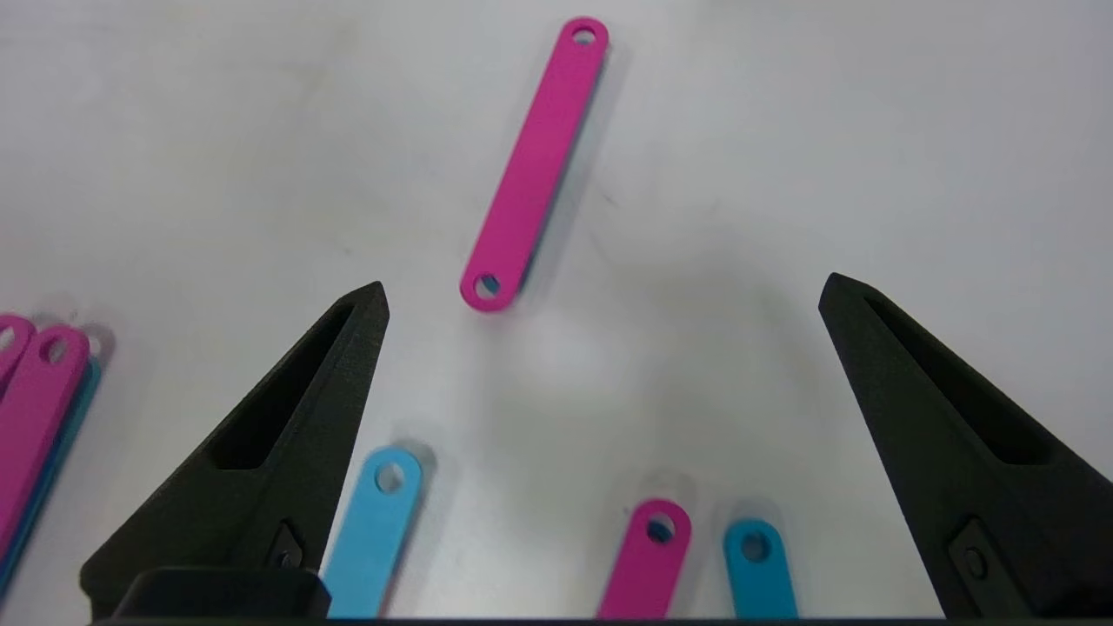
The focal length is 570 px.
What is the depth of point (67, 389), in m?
0.19
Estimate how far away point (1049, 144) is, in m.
0.22
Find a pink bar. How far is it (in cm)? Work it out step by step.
Pixel: (516, 216)
Opposite edges: (511, 155), (561, 174)
Apparent size = sqrt((561 - 511)**2 + (174 - 155)**2) = 53 px
Real size ~ 2.0 cm
Depth = focal length * real size / apparent size = 570 * 2.0 / 53 = 21.5 cm
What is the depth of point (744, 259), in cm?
21.3
